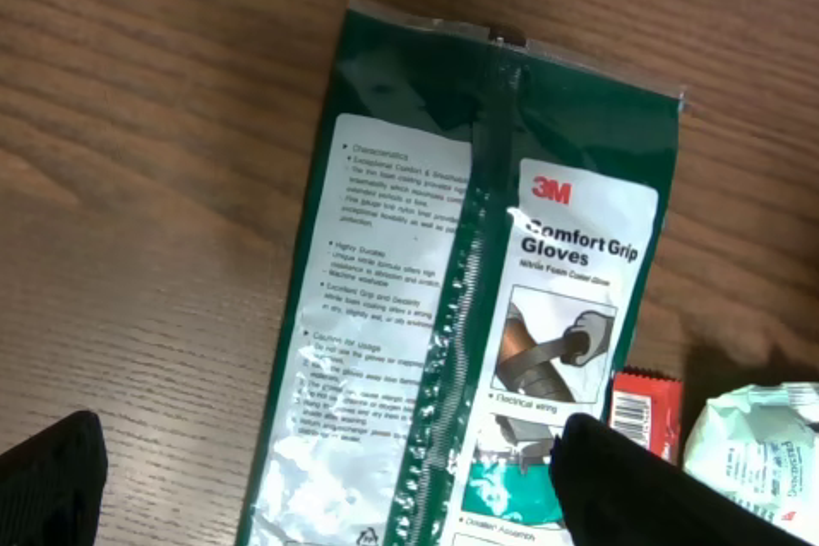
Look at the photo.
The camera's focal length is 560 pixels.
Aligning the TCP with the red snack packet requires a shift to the right.
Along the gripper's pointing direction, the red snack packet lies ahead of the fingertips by 9 cm.
